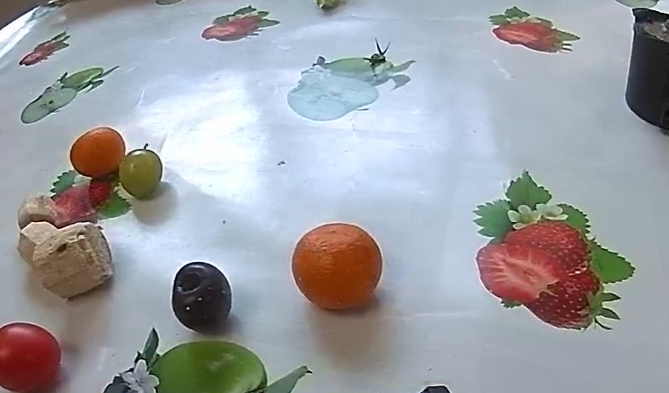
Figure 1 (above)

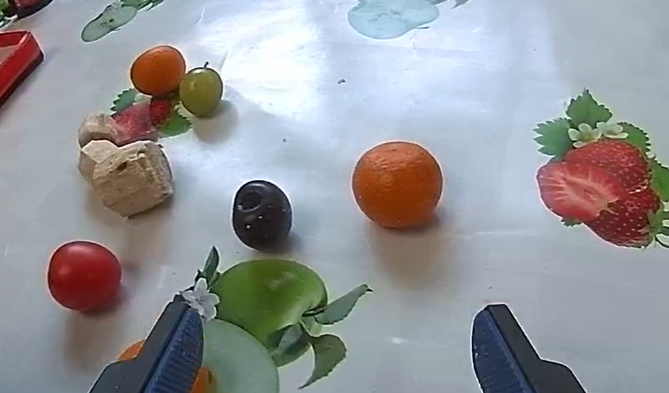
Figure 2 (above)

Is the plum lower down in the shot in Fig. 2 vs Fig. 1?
no
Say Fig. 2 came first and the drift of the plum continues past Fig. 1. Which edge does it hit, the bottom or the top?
the bottom
